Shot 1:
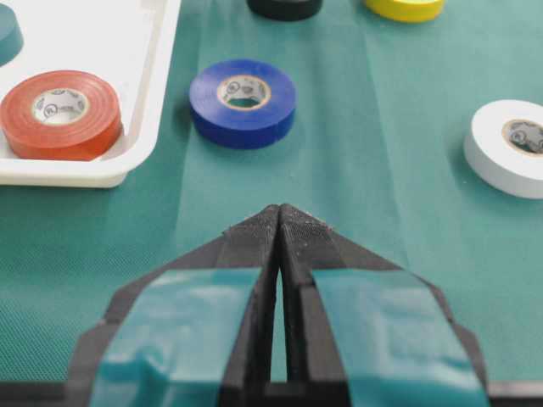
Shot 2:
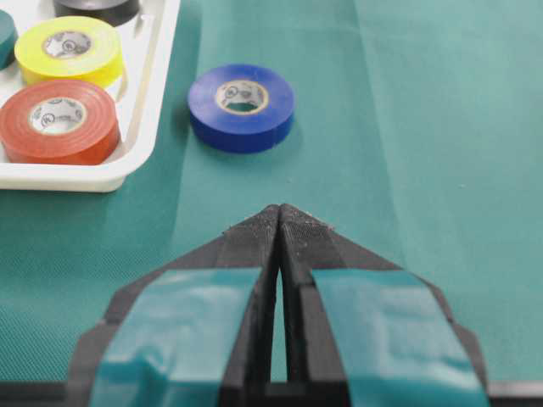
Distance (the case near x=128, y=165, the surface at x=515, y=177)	24.9 cm
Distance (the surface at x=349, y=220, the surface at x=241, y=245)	21.9 cm
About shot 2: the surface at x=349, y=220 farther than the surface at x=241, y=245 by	21.2 cm
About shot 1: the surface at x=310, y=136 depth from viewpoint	37.6 cm
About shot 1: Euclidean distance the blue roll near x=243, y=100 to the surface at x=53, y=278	18.4 cm
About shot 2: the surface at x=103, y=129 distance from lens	32.6 cm
